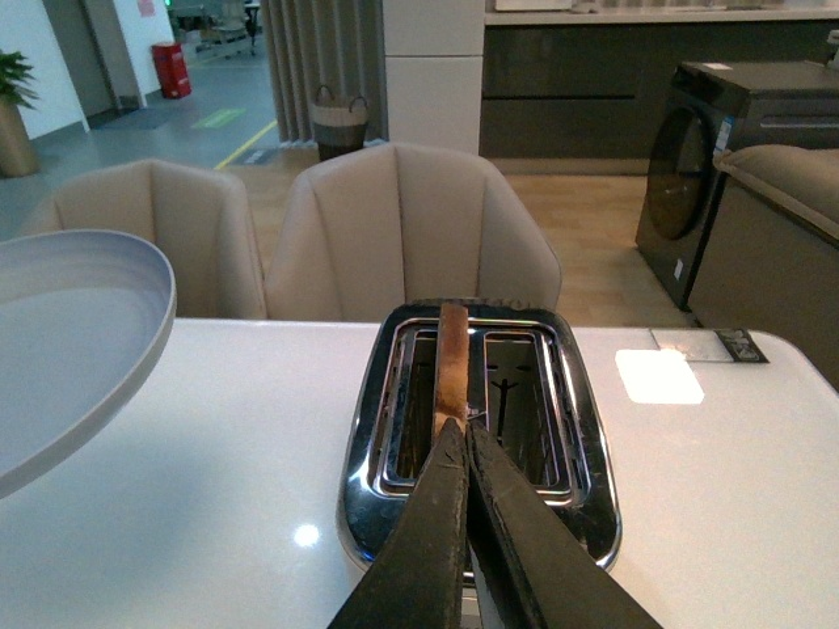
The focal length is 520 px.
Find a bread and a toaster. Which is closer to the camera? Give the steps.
Bread: at (452, 362), depth ≈ 31.3 cm
Toaster: at (380, 484), depth ≈ 28.3 cm
Comparison: 28.3 < 31.3
Closer to the camera: toaster
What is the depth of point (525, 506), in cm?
7.4
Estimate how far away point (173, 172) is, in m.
0.864
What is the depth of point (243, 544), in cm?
46.2
